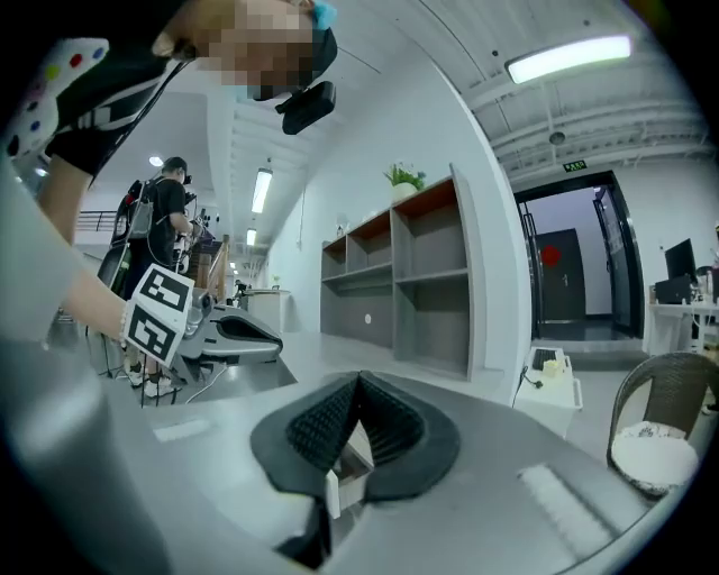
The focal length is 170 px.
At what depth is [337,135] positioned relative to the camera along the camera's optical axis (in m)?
1.394

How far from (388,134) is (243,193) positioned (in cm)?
304.3

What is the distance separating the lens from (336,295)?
3.684 ft

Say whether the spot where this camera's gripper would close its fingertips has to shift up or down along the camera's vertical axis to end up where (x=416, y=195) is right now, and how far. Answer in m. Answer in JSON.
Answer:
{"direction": "up", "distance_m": 0.358}

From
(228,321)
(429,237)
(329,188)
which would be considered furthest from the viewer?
(329,188)

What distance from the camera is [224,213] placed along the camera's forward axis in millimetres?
2841

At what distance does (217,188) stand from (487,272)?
3.488 meters

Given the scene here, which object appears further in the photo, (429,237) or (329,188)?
(329,188)

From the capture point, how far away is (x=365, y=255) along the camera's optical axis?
2.965 feet

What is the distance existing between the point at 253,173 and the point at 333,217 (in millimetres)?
2105

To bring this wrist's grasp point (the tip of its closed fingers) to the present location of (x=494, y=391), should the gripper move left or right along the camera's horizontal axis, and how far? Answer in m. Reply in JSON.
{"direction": "right", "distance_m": 0.315}

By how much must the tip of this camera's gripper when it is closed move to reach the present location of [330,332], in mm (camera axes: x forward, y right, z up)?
(969, -175, -252)

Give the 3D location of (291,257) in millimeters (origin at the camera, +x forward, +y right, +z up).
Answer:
(2250, -935, 401)

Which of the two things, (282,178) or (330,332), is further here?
(282,178)

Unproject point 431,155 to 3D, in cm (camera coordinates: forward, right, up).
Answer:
(58.8, 31.6, 56.5)

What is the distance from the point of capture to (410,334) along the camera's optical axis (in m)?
0.610

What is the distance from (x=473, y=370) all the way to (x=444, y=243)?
0.418 meters

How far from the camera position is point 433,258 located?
590 millimetres

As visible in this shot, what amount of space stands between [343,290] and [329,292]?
9.6 cm

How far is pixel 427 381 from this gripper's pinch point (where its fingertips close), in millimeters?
382

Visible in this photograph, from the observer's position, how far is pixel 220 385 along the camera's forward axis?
36.49 inches

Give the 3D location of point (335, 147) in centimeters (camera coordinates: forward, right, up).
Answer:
(139.8, -23.1, 138.1)

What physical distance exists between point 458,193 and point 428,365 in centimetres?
52.3

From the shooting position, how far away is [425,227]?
62.0 cm

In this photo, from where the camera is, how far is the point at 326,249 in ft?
3.592

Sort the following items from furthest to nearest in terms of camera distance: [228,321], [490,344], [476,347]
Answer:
[490,344] → [476,347] → [228,321]

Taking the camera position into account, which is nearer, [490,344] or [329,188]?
[490,344]
